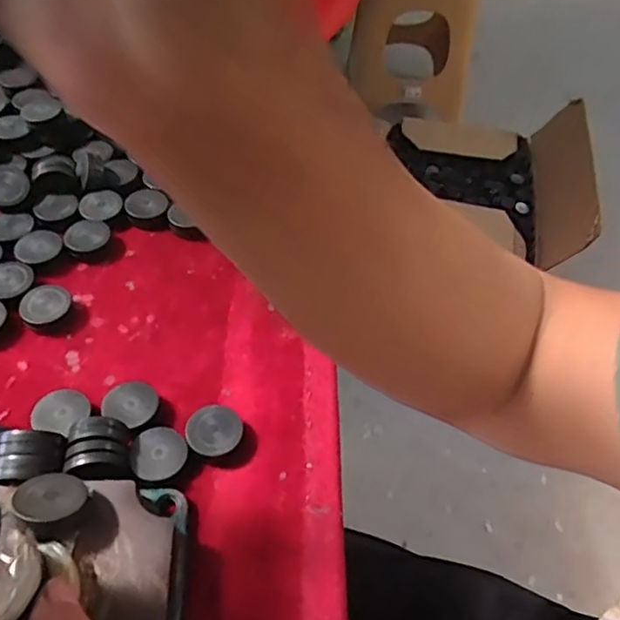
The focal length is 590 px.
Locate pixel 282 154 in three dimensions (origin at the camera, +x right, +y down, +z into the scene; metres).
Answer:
(-0.007, -0.040, 0.154)

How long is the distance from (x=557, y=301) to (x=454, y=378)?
0.237 ft

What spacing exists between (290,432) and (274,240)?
0.676 ft

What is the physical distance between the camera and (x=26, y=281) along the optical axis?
417mm

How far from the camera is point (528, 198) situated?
126.7 centimetres

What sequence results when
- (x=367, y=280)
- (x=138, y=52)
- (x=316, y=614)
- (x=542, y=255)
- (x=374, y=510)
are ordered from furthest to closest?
(x=542, y=255)
(x=374, y=510)
(x=316, y=614)
(x=367, y=280)
(x=138, y=52)

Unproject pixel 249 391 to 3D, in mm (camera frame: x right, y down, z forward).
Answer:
(-39, 52, 383)

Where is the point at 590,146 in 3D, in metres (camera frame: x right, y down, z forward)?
(0.651, -0.379, 1.363)

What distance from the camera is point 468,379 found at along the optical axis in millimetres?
259

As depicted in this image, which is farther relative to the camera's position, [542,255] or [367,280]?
[542,255]

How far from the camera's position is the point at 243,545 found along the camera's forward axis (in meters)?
0.325

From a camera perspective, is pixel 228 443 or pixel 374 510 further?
pixel 374 510

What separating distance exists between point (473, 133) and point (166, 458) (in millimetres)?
1189

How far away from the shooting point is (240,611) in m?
0.305

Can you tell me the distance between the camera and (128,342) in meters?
0.403

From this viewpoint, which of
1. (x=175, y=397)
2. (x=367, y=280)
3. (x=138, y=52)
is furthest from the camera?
(x=175, y=397)

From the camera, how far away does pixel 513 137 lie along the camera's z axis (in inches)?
53.37

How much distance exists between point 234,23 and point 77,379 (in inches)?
12.56

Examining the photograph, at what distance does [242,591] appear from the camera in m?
0.311

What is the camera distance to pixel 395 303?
219 millimetres

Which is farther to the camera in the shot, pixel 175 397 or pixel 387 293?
pixel 175 397

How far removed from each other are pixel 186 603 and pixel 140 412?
10.9 cm

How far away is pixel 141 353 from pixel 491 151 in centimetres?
114.3
